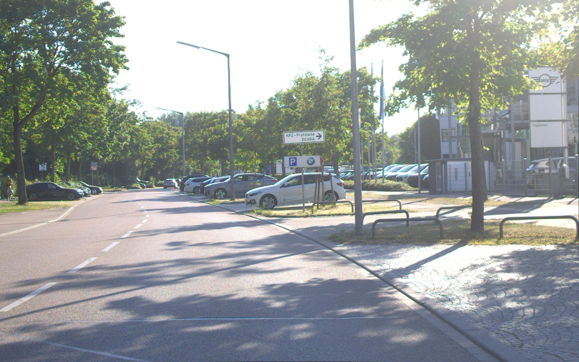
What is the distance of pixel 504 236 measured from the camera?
20674mm

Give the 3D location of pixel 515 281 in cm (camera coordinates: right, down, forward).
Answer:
(298, 135, 1350)

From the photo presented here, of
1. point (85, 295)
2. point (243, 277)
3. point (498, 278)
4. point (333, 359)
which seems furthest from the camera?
point (243, 277)

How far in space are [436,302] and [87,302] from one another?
4.10 meters

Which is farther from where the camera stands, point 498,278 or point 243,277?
point 243,277

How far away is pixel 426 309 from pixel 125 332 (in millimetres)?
3450

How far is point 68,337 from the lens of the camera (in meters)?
9.46

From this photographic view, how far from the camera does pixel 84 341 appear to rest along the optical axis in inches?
371

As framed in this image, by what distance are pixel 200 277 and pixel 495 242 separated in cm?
700

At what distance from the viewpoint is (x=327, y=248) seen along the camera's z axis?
2101 cm

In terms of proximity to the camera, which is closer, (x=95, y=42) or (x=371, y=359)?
(x=371, y=359)

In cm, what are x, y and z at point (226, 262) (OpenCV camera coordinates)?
(-105, 144, 1764)

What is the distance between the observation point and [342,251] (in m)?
20.2

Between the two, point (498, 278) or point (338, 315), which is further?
point (498, 278)

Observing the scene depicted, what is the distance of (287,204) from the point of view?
143 feet

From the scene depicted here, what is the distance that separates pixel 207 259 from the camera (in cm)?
1824

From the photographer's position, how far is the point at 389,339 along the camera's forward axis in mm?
9379

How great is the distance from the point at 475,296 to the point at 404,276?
278 cm

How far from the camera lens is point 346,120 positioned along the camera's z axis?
129 ft

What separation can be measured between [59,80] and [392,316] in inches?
1837

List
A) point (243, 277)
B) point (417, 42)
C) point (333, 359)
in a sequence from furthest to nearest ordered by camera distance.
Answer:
point (417, 42), point (243, 277), point (333, 359)

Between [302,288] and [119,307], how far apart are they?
8.90 feet

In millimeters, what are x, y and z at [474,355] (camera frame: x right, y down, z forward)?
(1550, 1466, 8577)
